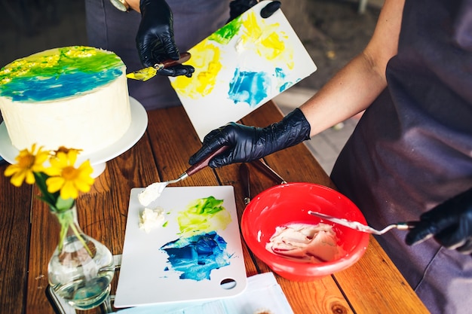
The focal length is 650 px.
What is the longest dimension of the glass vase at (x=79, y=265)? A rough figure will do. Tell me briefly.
Probably 15 centimeters.
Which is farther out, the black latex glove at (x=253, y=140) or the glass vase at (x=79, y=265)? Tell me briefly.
The farther one is the black latex glove.
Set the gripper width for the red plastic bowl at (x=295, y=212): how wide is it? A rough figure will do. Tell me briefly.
Best guess: 21 centimeters.
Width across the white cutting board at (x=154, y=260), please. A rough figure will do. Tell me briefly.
About 20 centimeters, judging by the image.
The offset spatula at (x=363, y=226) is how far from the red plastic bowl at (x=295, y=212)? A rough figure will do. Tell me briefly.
Roughly 16 centimeters.
